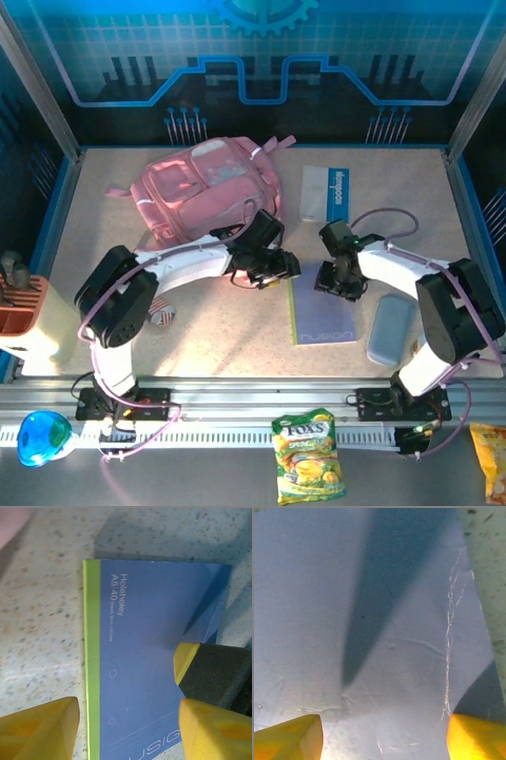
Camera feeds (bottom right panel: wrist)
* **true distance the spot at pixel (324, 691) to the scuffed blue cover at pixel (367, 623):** 1.3 inches
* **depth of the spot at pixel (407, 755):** 4.1 inches
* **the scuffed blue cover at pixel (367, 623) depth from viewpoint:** 3.4 inches
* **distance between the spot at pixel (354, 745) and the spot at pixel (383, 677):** 1.4 inches
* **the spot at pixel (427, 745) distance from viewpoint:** 4.0 inches
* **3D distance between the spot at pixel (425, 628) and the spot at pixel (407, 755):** 2.1 inches
